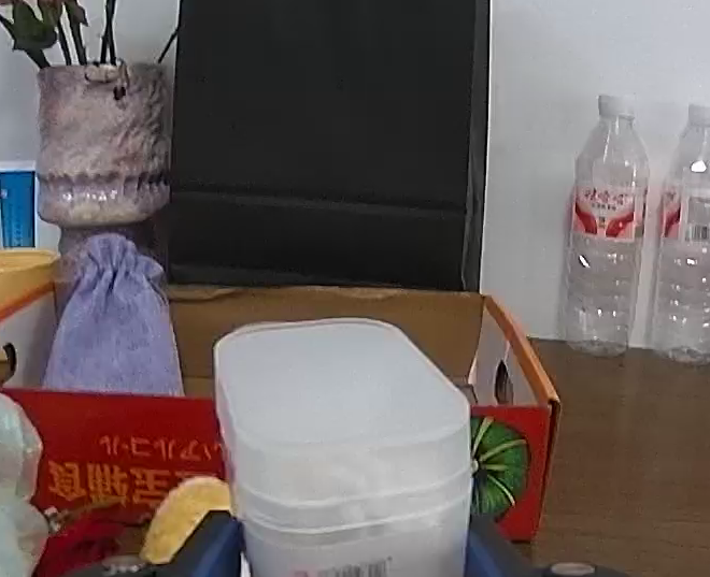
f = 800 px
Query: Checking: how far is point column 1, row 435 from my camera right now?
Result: About 24.7 cm.
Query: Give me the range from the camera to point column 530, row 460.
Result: Its depth is about 35.4 cm.
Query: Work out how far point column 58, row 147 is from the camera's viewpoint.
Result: Depth: 68.3 cm.
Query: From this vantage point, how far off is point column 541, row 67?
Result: Roughly 68.9 cm from the viewpoint.
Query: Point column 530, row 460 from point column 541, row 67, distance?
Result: Roughly 44.4 cm.
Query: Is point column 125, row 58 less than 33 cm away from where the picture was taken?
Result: no
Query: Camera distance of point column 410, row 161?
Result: Somewhere near 60.2 cm.
